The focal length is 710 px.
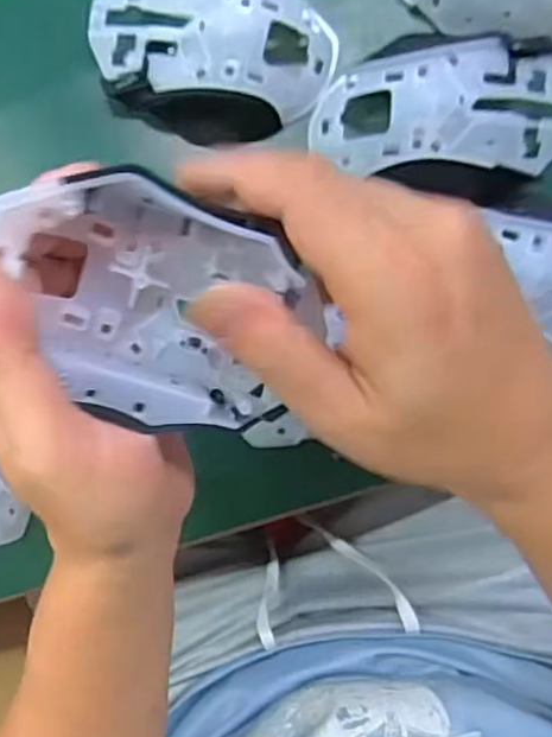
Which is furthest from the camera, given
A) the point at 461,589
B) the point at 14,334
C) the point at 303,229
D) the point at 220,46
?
the point at 461,589

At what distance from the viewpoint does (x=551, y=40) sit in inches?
15.31

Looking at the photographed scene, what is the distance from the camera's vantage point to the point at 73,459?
215 mm

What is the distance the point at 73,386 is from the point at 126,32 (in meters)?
0.213

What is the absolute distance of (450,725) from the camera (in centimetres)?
36.1

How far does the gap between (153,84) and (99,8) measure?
0.049 m

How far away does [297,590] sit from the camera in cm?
48.3

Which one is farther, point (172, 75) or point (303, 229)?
point (172, 75)

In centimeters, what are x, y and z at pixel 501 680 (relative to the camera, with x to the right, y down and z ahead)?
(12.8, 18.0, 41.1)

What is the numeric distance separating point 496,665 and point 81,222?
0.347m

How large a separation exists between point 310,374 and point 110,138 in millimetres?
238

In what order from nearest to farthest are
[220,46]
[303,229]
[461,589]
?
[303,229] < [220,46] < [461,589]

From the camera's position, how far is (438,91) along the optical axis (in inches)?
14.28

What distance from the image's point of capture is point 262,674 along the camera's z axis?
43.3 cm

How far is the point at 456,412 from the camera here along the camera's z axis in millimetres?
236

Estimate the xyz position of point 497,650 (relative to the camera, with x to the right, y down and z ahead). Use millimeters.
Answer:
(130, 169, 429)

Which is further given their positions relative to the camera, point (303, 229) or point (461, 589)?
point (461, 589)

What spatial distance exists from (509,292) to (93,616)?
0.607 feet

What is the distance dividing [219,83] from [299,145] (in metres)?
0.053

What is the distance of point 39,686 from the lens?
0.278 metres

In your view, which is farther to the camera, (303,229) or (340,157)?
(340,157)

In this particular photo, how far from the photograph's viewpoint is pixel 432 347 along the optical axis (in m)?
0.226

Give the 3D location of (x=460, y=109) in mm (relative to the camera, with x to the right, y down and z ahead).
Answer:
(79, -113, 361)
